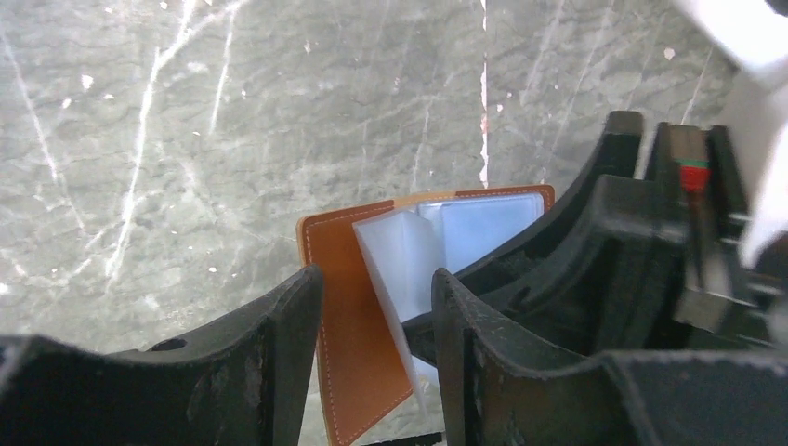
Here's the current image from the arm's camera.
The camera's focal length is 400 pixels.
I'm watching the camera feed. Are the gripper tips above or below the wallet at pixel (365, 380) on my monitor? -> above
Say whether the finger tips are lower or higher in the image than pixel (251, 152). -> lower
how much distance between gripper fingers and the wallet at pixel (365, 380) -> 5.7cm
